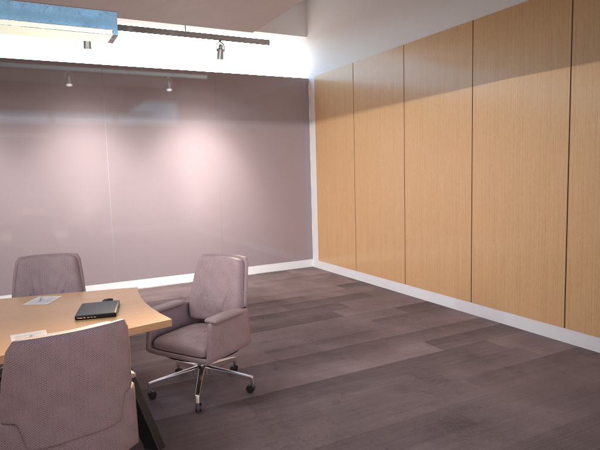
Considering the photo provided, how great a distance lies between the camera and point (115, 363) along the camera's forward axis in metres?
2.27

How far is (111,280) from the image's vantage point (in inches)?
280

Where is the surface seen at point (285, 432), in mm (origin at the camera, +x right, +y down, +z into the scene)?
(-90, 1256, 3142)

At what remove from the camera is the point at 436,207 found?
5.91 m

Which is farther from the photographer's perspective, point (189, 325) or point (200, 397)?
point (189, 325)

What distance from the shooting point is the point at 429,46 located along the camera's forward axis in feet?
19.1

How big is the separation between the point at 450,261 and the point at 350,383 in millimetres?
2447

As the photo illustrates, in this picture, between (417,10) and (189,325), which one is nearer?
(189,325)

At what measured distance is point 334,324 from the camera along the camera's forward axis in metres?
5.33

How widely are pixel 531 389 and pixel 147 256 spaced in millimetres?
5302

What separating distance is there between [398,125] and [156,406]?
14.3 ft

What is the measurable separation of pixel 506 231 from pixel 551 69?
1.52m

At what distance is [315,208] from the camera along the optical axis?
8.38 m

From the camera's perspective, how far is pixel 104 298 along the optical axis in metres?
3.51

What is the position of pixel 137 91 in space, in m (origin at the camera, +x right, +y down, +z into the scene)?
(-2.21, -1.82, 7.08)

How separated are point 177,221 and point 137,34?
2700 mm

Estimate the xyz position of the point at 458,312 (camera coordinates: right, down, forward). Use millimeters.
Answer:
(1720, 951, 5640)

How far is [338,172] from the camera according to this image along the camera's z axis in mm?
7670

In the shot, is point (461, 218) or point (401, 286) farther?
point (401, 286)

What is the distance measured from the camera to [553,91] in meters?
4.52

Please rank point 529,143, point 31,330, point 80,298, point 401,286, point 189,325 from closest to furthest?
point 31,330 → point 80,298 → point 189,325 → point 529,143 → point 401,286

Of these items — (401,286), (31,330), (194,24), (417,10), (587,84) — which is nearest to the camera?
(31,330)

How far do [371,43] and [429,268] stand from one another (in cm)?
301
